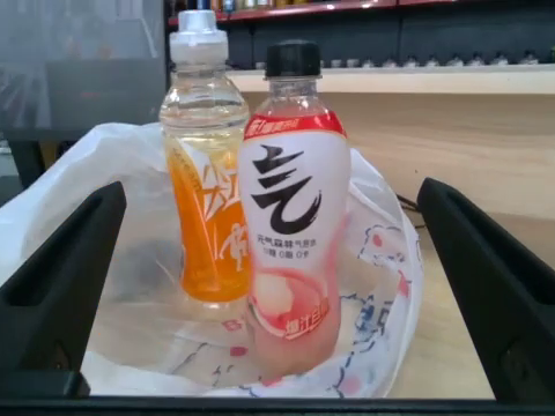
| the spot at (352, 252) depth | 34cm |
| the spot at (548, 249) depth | 42cm |
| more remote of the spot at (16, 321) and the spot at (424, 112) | the spot at (424, 112) |
